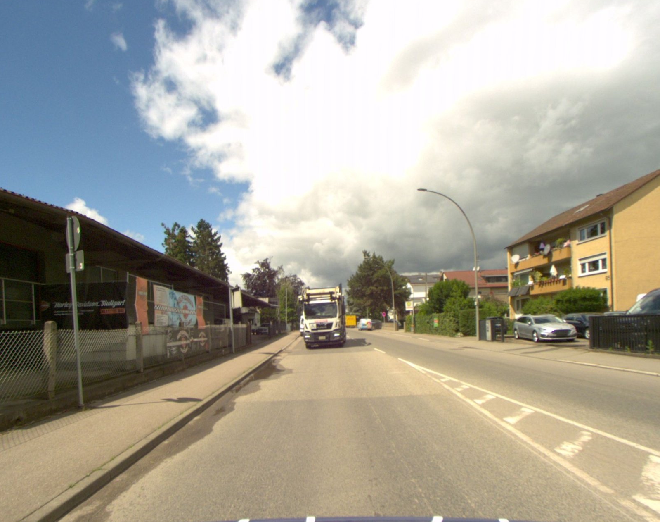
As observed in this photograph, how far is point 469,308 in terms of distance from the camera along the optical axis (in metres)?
29.2

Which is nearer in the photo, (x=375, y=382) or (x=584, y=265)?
(x=375, y=382)

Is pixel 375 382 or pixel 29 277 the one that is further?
pixel 29 277

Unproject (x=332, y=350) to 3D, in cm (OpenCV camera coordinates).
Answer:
(12, 516, 2097)

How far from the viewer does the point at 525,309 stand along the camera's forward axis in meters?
36.3

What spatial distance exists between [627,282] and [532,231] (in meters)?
15.9

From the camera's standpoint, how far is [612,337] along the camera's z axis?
13.9 m

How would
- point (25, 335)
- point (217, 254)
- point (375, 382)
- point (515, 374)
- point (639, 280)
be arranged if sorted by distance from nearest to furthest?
point (375, 382)
point (515, 374)
point (25, 335)
point (639, 280)
point (217, 254)

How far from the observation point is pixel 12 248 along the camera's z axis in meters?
12.0

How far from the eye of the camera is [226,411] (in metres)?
6.88

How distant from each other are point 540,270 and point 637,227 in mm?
10873

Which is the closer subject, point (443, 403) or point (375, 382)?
point (443, 403)

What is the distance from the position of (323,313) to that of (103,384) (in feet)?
54.6

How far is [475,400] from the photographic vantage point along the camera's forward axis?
717 centimetres

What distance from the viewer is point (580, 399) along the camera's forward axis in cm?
714

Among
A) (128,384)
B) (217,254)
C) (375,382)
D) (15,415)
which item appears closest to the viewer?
(15,415)

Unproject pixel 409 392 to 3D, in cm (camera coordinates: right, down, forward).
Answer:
(177, 295, 816)

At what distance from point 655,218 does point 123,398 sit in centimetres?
3667

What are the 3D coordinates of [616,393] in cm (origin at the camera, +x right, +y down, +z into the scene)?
(601, 281, 785)

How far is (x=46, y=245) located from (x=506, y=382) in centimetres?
1559

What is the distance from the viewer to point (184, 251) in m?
70.5

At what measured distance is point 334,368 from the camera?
12.7 m

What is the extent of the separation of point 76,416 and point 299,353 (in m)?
15.0
